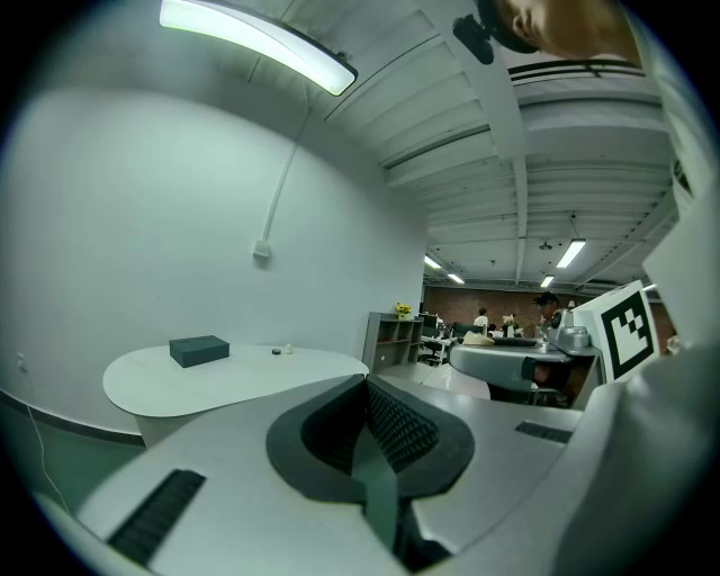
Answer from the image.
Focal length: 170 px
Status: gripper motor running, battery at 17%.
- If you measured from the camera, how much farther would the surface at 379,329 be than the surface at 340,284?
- 0.31 metres
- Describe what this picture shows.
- A fisheye view of an office-like room shows a dark box on a rounded white table against a plain wall, with shelves, desks and people in the background and gripper parts in the foreground.
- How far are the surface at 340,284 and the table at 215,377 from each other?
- 1.05 metres
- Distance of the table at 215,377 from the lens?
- 0.49 metres
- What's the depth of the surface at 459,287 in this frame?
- 4.64 metres
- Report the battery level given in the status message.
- The battery is at 17%.
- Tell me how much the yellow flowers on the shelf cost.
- Can't tell from the photo.
